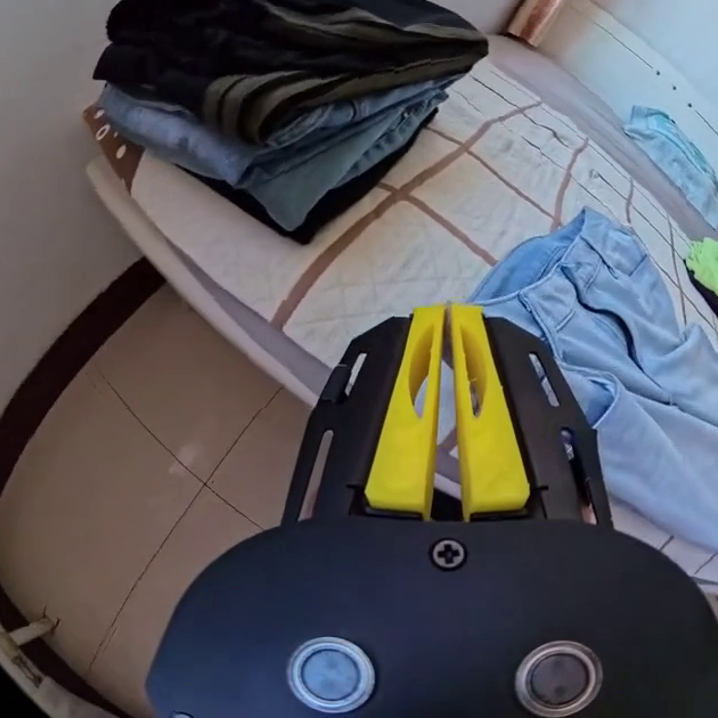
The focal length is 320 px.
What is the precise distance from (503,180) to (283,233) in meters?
0.38

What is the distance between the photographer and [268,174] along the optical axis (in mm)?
236

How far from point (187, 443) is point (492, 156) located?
0.99 m

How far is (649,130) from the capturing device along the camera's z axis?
101.0cm

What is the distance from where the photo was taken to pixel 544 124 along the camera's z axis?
2.016 feet

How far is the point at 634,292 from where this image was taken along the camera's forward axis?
0.34 m

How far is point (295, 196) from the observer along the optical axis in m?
0.26

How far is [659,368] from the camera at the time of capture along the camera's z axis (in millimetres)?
319

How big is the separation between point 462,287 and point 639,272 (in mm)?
338

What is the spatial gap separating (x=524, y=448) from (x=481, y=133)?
634mm

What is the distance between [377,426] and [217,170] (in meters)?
0.24

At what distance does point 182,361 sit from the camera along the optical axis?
89.1cm

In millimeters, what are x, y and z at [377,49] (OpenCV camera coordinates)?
(-1, -254, 187)

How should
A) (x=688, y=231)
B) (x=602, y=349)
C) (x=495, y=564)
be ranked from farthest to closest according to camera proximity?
1. (x=688, y=231)
2. (x=602, y=349)
3. (x=495, y=564)

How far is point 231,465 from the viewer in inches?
32.79

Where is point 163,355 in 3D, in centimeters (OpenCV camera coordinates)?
(-58.7, 0.6, 88.2)

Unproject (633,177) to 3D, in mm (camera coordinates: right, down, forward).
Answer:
(957, -633, 720)

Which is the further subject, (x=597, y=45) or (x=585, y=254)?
(x=597, y=45)

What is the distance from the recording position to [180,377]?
2.869ft

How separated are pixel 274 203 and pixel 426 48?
224 millimetres

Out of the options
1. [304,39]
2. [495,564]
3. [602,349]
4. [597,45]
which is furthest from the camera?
[597,45]

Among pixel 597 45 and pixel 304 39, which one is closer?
pixel 304 39

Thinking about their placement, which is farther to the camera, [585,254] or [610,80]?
[610,80]
